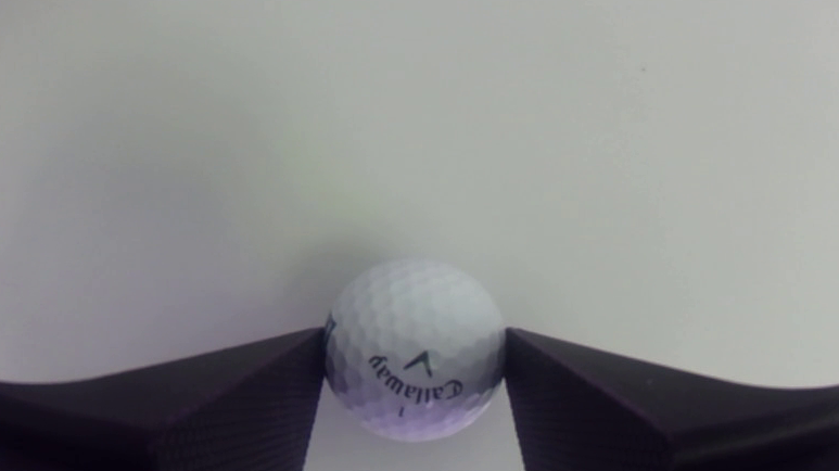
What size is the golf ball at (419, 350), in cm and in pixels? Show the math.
Real size ≈ 4.8 cm
Opposite edges: (325, 345), (503, 355)
Apparent size = √((503 − 325)² + (355 − 345)²) = 178 px
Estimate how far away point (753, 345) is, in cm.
13.9
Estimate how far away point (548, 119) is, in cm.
17.4
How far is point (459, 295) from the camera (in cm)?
13.0
